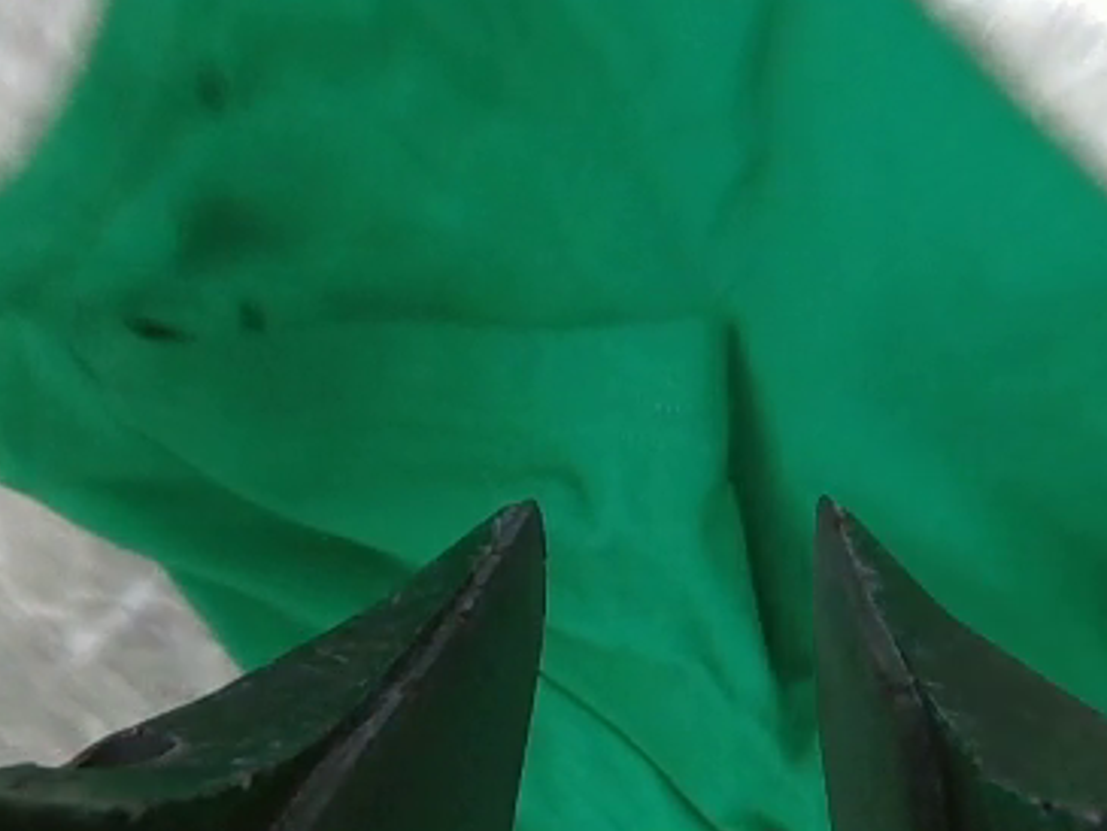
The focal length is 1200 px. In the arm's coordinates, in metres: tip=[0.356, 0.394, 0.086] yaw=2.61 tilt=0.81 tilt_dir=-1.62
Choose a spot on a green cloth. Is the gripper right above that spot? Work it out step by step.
Green cloth: pixel (514, 147)
Where the gripper would land: (854, 432)
Error right in the image ≈ -0.067 m
Error up in the image ≈ 0.050 m
Image right, in the arm's axes = (cos(yaw), sin(yaw)) = (cos(2.61), sin(2.61)) = (-0.862, 0.507)
Image up, in the arm's axes = (-sin(yaw), cos(yaw)) = (-0.507, -0.862)
Move = error right × image right + error up × image up = -0.067 × (-0.862, 0.507) + 0.050 × (-0.507, -0.862) = (0.032, -0.077) m
Goal = tip + move = (0.356, 0.394) + (0.032, -0.077) = (0.388, 0.317) m
Length of the move = √(0.032² + (-0.077)²) = 0.083 m
Lined up (within 0.02 m)? 0.083 ≥ 0.02, so no
